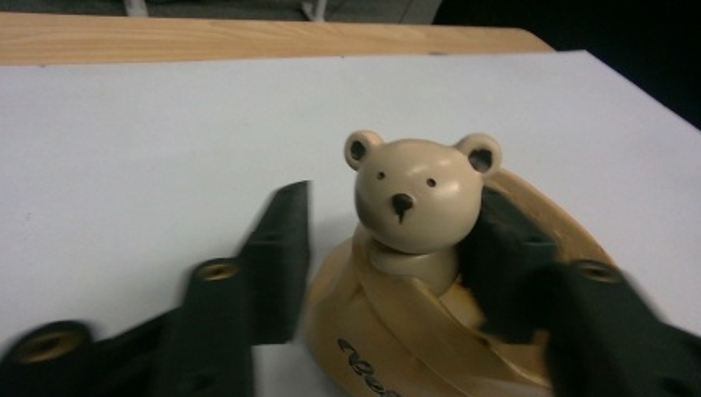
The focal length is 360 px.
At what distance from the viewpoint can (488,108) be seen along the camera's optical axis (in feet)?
1.034

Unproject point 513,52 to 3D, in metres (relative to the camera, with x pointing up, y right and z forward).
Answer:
(0.194, 0.215, 0.471)

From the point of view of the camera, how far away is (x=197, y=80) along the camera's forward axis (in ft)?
0.763

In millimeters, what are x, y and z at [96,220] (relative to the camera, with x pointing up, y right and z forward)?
(-9, -110, 154)

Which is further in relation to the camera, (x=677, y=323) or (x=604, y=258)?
(x=677, y=323)

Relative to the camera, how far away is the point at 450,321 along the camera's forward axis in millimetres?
74

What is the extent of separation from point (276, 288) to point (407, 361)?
1.78 inches

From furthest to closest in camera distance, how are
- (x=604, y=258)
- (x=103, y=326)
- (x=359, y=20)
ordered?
(x=359, y=20)
(x=103, y=326)
(x=604, y=258)

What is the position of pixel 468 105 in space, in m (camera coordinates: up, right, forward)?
(0.081, 0.102, 0.309)

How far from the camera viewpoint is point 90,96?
198 mm

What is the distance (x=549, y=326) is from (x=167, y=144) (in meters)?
0.192

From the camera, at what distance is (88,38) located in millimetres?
261

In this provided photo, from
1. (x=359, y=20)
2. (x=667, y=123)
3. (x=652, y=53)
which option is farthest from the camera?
(x=359, y=20)

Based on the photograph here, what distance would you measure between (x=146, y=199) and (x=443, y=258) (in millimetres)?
148

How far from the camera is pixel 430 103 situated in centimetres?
29.4

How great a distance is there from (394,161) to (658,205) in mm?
326

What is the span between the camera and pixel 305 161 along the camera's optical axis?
211 mm

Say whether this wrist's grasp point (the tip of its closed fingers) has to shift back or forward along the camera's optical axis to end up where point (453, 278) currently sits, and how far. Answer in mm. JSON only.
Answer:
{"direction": "back", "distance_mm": 34}

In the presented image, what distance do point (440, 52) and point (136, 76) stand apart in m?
0.319

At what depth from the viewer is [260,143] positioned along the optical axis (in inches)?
8.32

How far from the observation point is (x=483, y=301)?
77 mm

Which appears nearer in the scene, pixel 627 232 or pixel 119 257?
pixel 119 257

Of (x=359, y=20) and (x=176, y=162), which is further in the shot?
(x=359, y=20)

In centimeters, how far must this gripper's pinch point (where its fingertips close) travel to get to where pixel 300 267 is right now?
3.7

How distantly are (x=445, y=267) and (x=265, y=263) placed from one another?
38 mm

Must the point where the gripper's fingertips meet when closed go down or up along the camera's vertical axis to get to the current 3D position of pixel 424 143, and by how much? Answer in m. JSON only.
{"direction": "up", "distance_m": 0.018}

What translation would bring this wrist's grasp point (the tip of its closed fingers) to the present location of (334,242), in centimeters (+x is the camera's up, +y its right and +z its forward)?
(-1.4, -1.8, 6.7)
